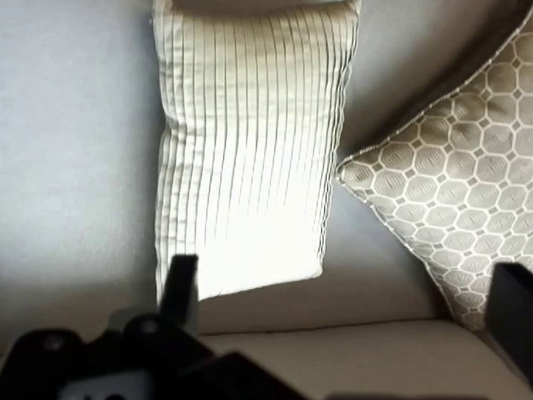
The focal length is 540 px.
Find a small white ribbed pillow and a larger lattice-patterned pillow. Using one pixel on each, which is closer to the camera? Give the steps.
Small white ribbed pillow: pixel (250, 147), depth ≈ 69.0 cm
Larger lattice-patterned pillow: pixel (523, 153), depth ≈ 80.1 cm
Comparison: 69.0 < 80.1
Closer: small white ribbed pillow
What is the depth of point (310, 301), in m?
0.94
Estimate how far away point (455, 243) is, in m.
0.86
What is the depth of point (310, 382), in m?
0.82
